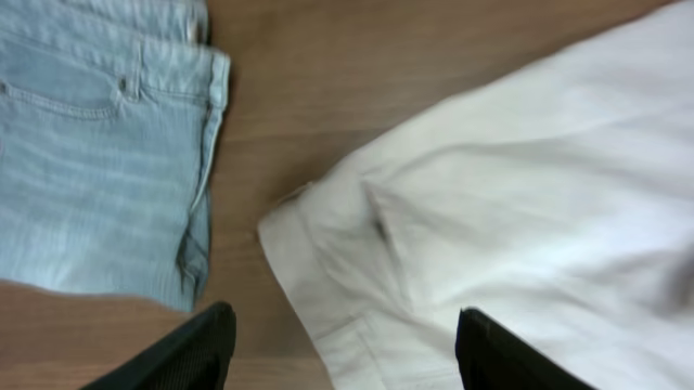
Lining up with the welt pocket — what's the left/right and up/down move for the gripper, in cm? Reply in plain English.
24.8 cm to the left and 0.7 cm up, then it's aligned.
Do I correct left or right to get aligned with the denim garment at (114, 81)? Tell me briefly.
Left for the denim garment at (114, 81).
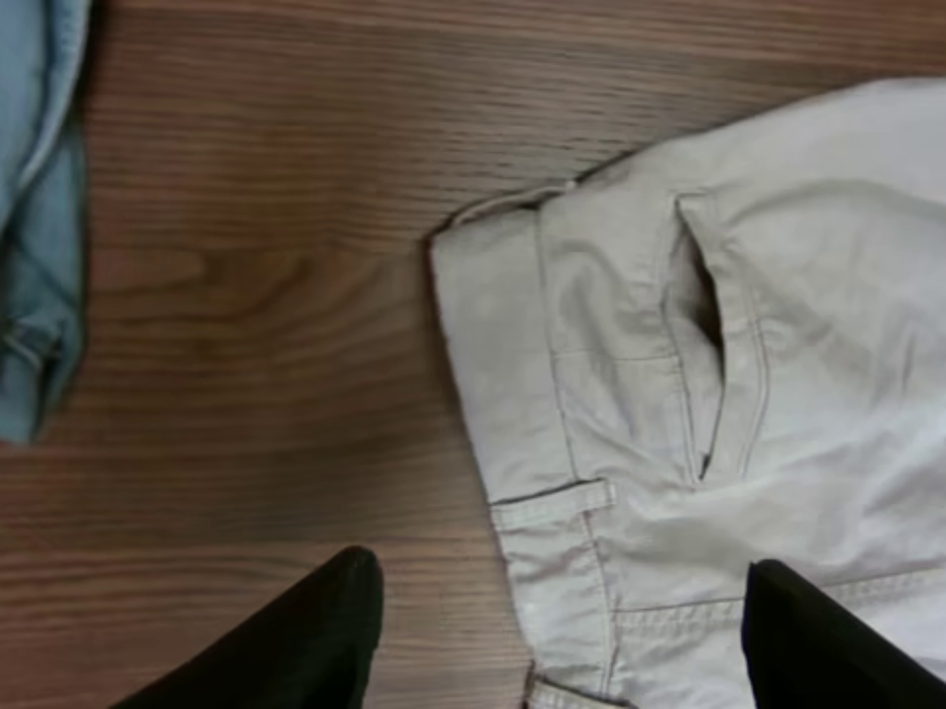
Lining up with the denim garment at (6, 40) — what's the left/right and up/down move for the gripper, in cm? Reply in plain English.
16.9 cm to the left and 7.3 cm up, then it's aligned.
